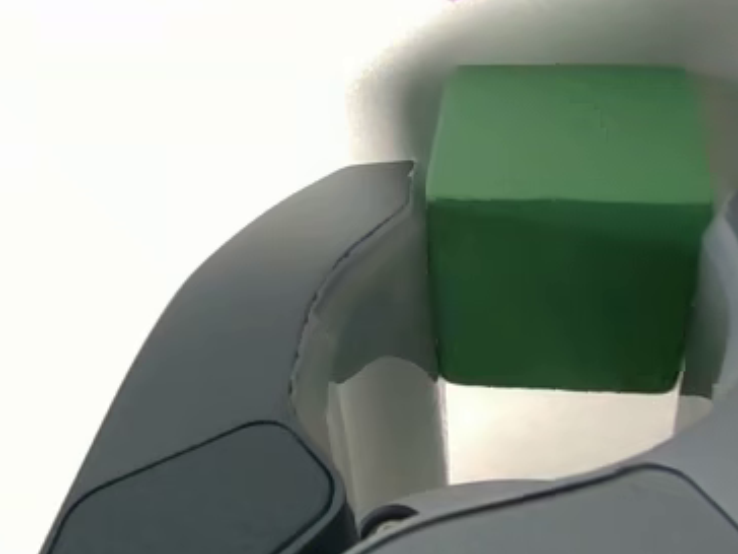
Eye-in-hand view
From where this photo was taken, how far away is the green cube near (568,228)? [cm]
10.3 cm
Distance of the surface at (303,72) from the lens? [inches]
5.7 in
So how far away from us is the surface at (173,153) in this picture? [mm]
163 mm
